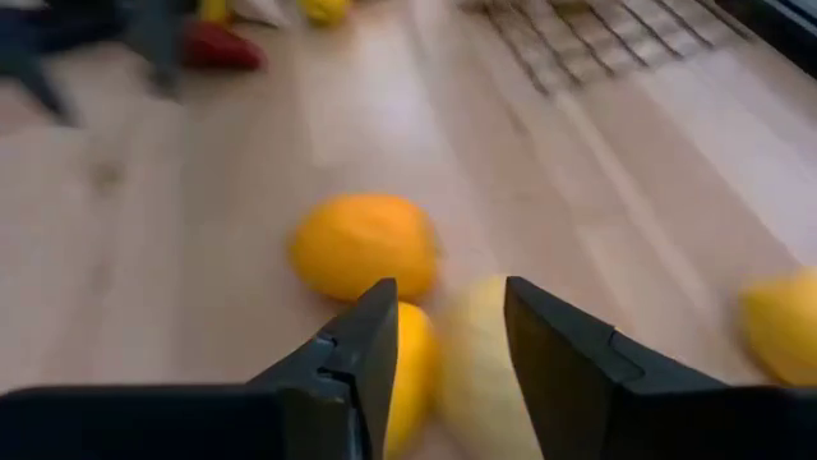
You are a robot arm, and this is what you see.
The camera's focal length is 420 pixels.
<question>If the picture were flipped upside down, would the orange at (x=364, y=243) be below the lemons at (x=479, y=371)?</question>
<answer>Yes</answer>
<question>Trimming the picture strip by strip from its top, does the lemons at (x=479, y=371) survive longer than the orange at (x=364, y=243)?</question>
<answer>Yes</answer>
